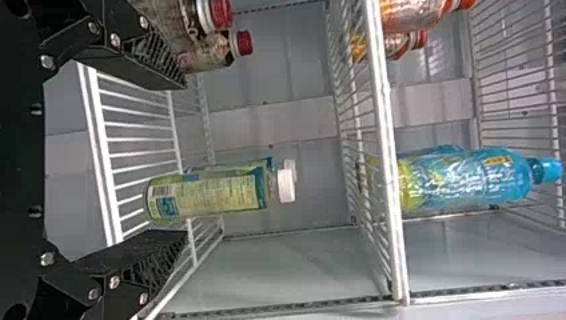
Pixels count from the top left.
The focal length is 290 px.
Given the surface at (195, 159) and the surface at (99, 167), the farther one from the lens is the surface at (195, 159).
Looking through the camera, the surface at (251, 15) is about 598mm away.
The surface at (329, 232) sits 581mm from the camera.
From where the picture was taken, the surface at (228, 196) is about 339mm away.
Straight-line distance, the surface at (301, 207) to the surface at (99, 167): 421mm.
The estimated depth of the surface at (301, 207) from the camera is 632mm.
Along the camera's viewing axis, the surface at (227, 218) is 644mm out.
